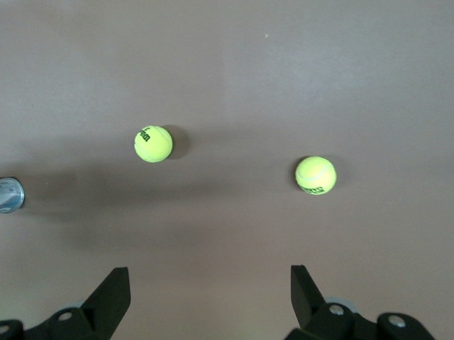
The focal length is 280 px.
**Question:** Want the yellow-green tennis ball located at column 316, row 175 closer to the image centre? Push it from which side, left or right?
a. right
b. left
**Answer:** a

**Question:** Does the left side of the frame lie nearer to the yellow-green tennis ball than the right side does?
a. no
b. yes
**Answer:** a

